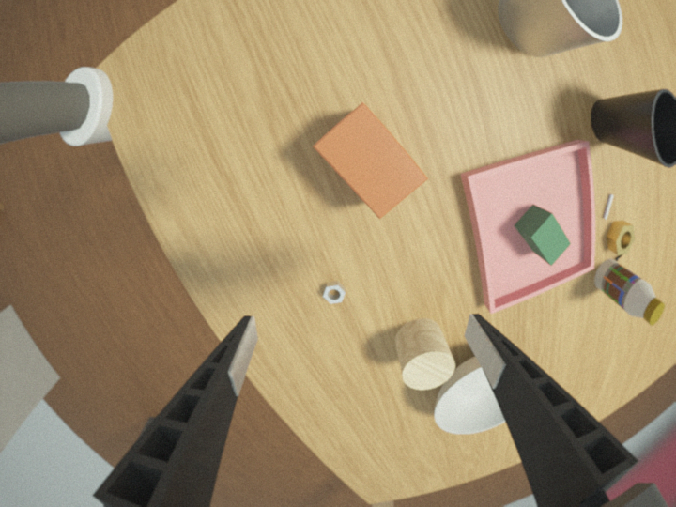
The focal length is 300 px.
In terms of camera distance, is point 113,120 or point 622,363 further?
point 622,363

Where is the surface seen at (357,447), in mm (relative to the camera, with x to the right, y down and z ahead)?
(32, 321, 418)

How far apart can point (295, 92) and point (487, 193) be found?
0.652ft

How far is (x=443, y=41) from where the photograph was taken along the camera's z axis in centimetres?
20.4

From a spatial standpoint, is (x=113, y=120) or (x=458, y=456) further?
(x=458, y=456)

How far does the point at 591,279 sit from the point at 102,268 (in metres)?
1.841

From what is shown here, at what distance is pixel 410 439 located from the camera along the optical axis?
40.8cm

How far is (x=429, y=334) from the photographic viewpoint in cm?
28.5

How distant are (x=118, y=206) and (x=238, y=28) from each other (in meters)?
1.285

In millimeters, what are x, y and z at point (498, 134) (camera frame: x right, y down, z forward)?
(149, -111, 234)

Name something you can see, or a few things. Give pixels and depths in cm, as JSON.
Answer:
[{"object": "nut", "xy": [334, 298], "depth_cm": 29.8}, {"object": "tray", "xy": [512, 201], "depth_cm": 25.5}, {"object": "cup", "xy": [634, 126], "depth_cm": 15.1}, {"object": "bowl", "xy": [467, 401], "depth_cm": 35.5}, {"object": "cylinder", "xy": [423, 354], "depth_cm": 26.2}, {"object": "mug", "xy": [559, 24], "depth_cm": 12.9}]

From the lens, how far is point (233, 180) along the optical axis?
260 mm

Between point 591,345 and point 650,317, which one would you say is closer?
point 650,317

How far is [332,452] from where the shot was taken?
0.426 m

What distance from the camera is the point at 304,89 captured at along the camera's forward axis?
227 mm

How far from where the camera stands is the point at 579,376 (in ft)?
1.184

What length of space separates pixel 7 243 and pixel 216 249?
2510 mm

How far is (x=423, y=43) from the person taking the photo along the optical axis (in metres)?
0.206
